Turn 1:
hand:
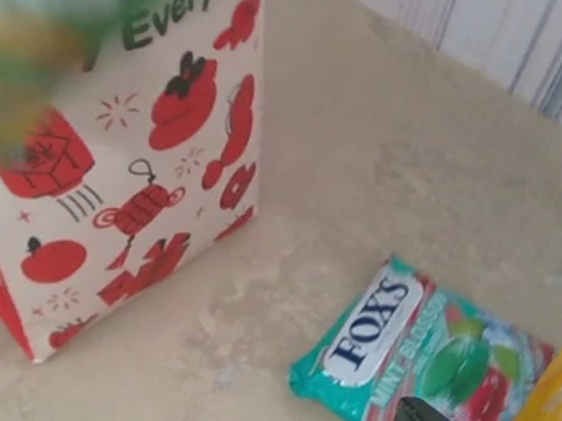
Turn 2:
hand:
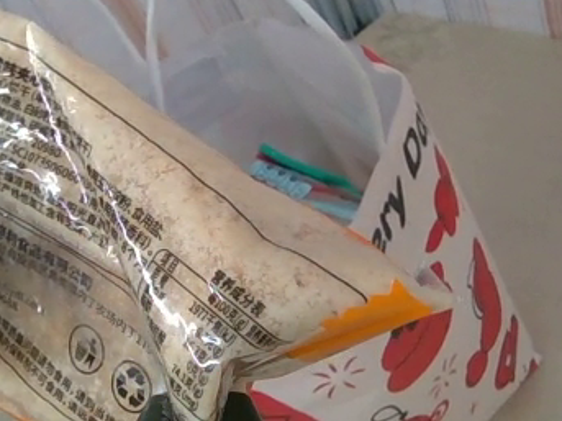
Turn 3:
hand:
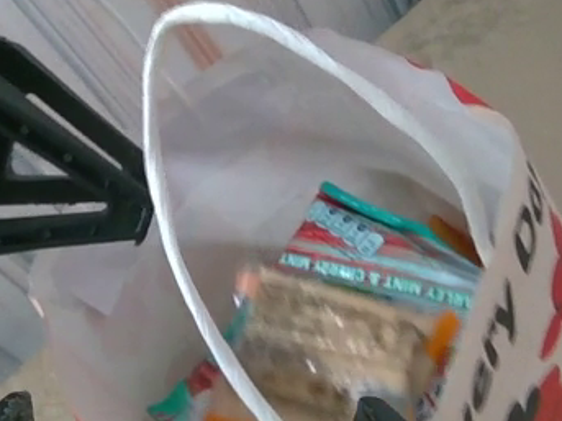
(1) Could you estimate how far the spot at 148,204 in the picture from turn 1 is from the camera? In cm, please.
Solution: Estimated at 37.8 centimeters.
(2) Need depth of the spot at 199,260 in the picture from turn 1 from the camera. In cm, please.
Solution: Roughly 49.2 centimeters from the viewpoint.
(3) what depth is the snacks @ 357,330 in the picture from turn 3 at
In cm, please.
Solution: Close to 26.7 centimeters.
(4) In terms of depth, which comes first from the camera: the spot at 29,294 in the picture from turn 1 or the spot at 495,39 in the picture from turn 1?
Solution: the spot at 29,294 in the picture from turn 1
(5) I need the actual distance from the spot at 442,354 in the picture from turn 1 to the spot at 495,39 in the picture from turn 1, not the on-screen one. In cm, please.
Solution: I get 34.4 centimeters.
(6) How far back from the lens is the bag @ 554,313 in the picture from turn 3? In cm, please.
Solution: Approximately 21.6 centimeters.
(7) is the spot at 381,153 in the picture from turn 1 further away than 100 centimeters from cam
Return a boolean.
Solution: False
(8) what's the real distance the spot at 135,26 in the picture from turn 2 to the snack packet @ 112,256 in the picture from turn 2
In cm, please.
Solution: Looks like 67.4 centimeters.
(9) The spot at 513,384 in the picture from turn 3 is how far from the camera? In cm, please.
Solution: 19.6 centimeters.
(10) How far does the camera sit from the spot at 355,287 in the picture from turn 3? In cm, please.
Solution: About 28.7 centimeters.
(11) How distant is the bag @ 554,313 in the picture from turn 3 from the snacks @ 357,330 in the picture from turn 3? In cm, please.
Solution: About 7.7 centimeters, straight-line.
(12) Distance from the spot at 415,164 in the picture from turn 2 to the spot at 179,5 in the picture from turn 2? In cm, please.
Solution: Estimated: 55.4 centimeters.
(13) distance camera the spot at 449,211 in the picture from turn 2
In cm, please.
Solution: That's 29.2 centimeters.
